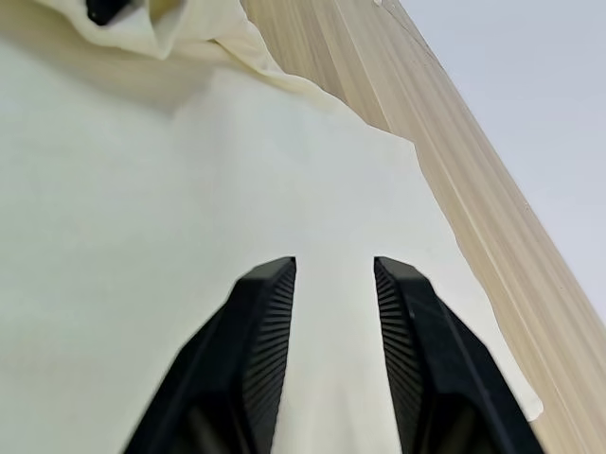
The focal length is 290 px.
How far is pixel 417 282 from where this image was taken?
0.071 m

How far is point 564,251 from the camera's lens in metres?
0.574

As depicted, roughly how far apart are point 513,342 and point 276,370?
342 millimetres

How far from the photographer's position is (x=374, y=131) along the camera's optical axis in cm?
36.0

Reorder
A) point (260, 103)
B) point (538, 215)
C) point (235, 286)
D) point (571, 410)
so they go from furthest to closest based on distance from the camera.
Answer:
point (538, 215) → point (571, 410) → point (260, 103) → point (235, 286)

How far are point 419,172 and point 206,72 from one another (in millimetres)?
295

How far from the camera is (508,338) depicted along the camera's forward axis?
1.020 ft

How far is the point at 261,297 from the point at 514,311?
40.5 centimetres

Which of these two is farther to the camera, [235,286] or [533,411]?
[533,411]

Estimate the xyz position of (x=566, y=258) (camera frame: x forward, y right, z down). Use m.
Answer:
(0.570, 0.509, 0.029)

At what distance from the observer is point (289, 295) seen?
0.083 m

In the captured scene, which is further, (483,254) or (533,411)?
(483,254)

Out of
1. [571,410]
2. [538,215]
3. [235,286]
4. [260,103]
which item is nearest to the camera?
[235,286]

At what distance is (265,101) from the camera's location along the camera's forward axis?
23.4 cm

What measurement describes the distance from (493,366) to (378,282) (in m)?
0.035

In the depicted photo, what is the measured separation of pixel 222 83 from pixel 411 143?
0.318 meters

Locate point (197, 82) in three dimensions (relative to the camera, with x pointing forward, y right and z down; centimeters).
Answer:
(19.1, -7.5, -10.7)

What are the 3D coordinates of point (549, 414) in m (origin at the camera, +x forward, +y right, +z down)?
(0.284, 0.239, 0.172)

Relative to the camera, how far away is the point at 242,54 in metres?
0.242

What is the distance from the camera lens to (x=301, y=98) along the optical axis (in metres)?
0.279

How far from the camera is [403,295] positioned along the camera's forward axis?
6.7 cm

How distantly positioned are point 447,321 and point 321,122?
0.842 ft
